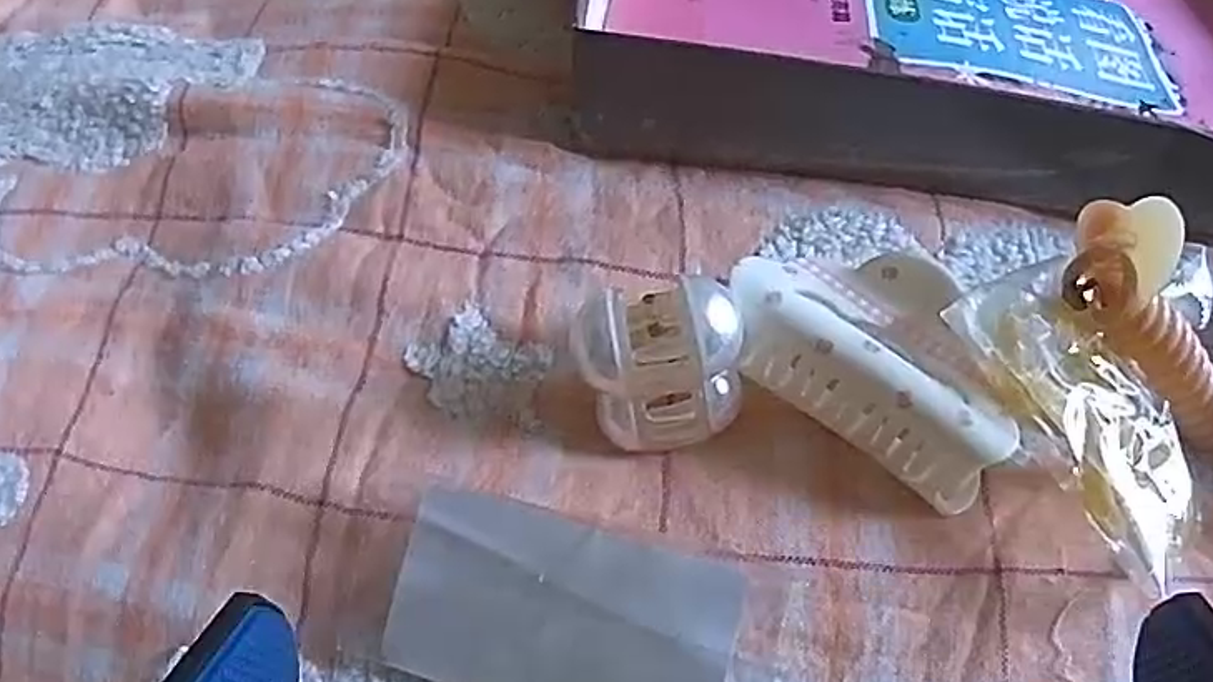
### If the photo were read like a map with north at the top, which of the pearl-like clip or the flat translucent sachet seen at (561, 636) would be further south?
the flat translucent sachet

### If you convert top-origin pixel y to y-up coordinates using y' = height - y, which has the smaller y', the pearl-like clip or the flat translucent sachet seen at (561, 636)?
the flat translucent sachet

